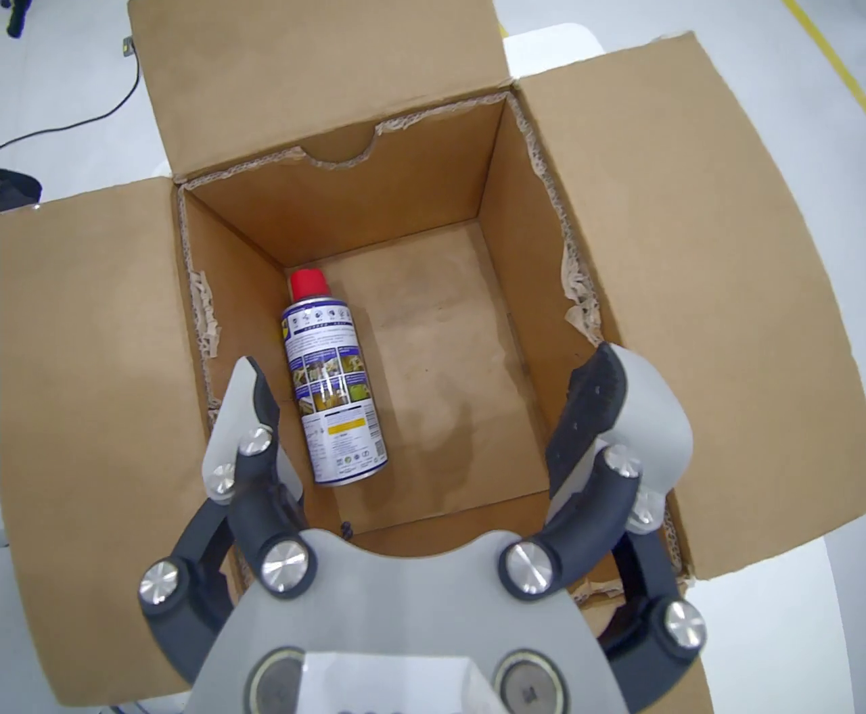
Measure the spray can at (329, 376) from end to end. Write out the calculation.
Actual size ≈ 19.3 cm
Endpoints: (304, 269), (354, 480)
Apparent size = √((354 − 304)² + (480 − 269)²) = 217 px
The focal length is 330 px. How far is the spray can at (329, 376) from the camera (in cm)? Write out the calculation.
Depth = focal length × actual size / apparent size = 330 × 19.3 / 217 = 29.4 cm
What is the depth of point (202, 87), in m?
0.202
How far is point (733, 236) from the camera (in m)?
0.163
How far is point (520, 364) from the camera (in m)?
0.325
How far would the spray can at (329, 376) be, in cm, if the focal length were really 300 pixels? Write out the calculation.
Depth = focal length × actual size / apparent size = 300 × 19.3 / 217 = 26.7 cm
